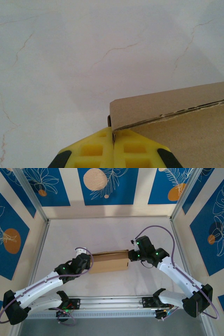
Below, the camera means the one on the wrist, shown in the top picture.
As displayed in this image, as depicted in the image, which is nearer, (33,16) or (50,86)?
(50,86)

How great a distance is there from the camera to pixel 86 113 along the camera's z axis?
0.265 m

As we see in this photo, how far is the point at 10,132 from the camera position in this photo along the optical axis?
25.1cm

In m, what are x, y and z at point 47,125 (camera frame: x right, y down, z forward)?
(-0.121, 0.078, 0.256)

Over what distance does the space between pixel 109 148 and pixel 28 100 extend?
271 mm

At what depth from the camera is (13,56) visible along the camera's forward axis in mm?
325

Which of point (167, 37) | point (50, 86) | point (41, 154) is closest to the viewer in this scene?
point (41, 154)

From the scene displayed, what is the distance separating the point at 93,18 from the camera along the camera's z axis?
1.245ft

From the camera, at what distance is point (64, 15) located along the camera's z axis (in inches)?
15.18

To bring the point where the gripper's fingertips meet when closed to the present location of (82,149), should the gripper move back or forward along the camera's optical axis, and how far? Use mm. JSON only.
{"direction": "back", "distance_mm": 27}

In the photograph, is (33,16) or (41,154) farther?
(33,16)

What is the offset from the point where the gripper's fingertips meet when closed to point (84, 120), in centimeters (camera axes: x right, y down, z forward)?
(-5.3, 3.5, 16.6)

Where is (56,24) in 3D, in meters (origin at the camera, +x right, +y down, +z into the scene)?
(-0.150, -0.160, 0.370)

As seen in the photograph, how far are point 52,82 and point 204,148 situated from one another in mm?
302

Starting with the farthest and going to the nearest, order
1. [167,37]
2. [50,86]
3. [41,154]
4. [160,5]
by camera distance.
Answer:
[160,5]
[167,37]
[50,86]
[41,154]

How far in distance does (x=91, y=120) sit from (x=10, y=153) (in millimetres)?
147

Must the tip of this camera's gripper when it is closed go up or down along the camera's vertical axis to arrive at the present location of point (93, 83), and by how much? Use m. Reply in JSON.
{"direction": "up", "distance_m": 0.036}

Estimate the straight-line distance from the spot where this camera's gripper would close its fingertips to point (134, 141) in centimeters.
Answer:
2.5

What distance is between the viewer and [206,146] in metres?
0.211

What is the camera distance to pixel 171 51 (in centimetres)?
33.0

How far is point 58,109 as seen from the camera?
0.269 m

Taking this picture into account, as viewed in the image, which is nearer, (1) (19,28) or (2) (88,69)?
(2) (88,69)

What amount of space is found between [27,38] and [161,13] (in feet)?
1.205

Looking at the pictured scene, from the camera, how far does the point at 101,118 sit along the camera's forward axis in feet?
0.859

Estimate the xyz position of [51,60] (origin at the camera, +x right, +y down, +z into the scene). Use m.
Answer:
(-0.140, -0.054, 0.319)

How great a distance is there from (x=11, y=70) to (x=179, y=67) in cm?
38.0

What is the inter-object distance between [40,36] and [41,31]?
1.9cm
